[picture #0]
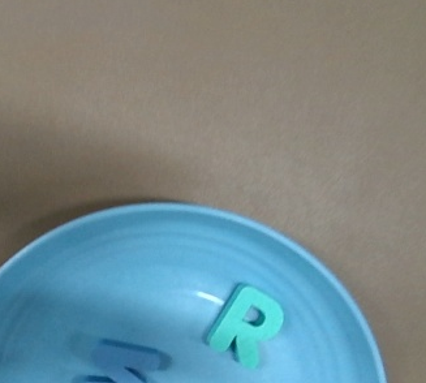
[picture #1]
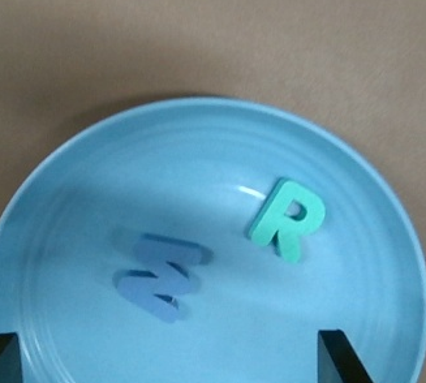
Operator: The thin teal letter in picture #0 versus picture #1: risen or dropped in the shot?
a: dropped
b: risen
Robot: a
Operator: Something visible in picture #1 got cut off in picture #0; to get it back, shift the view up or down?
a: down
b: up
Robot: a
